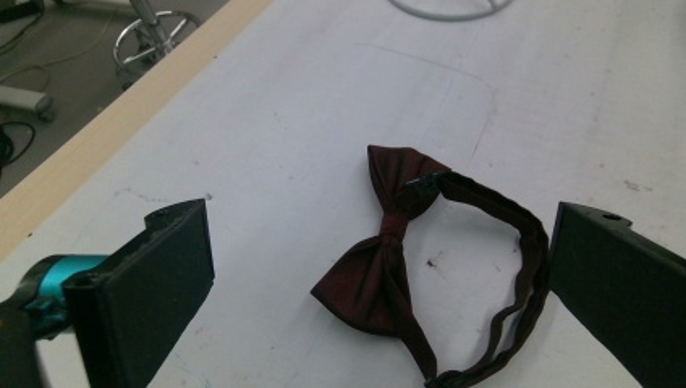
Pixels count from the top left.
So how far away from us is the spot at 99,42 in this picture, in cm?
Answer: Its depth is about 142.4 cm.
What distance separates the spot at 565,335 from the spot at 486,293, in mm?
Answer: Close to 44 mm.
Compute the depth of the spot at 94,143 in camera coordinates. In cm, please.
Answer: Its depth is about 30.0 cm.
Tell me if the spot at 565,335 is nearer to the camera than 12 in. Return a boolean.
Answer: True
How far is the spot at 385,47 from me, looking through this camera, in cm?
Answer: Approximately 31.4 cm.
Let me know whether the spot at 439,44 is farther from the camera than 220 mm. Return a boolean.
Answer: True
